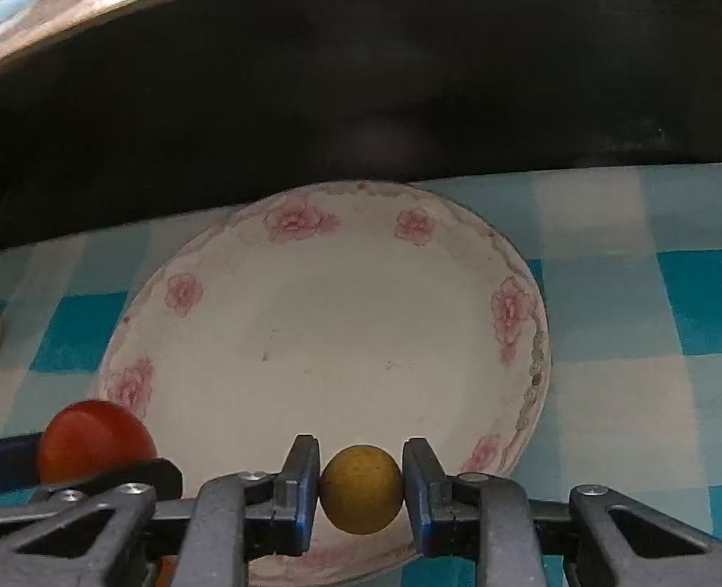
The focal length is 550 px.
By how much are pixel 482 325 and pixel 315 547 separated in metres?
0.104

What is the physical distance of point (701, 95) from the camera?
213 mm

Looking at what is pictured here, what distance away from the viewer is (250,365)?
0.761 feet

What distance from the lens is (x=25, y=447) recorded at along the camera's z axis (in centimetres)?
15.3

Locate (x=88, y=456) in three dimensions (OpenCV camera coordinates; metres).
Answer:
(-0.083, 0.048, 0.145)

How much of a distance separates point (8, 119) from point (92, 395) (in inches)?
6.61

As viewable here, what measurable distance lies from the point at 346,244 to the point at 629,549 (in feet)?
0.667

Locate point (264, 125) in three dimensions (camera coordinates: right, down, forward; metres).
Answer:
(-0.047, -0.084, 0.260)

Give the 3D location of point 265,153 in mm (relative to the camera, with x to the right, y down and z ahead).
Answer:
(-49, -73, 275)

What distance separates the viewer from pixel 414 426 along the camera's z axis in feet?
0.642

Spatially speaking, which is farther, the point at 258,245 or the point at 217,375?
the point at 258,245

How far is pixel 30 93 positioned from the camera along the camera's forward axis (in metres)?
0.242

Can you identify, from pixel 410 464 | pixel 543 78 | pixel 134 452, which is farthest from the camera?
pixel 543 78

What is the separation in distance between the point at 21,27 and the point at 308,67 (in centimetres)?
21.2

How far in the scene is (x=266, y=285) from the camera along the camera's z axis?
25.4cm

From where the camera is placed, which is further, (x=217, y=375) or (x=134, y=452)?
(x=217, y=375)

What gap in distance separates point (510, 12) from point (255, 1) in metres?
0.105

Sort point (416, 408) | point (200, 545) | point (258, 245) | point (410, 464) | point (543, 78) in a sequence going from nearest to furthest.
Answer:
point (200, 545) → point (410, 464) → point (416, 408) → point (543, 78) → point (258, 245)

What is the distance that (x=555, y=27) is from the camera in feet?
0.661

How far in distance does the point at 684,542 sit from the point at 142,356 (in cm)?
21.9

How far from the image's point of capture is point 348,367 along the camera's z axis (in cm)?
22.0

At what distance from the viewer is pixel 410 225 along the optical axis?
0.242 metres

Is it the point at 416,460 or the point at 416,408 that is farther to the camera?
the point at 416,408
